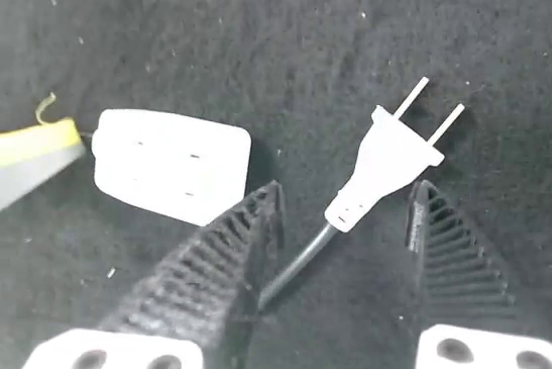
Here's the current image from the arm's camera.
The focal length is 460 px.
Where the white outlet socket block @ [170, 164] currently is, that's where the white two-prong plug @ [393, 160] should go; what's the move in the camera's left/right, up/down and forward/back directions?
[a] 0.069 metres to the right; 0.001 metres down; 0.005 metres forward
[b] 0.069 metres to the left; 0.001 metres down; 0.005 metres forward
b
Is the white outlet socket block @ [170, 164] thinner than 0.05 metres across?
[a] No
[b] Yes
b
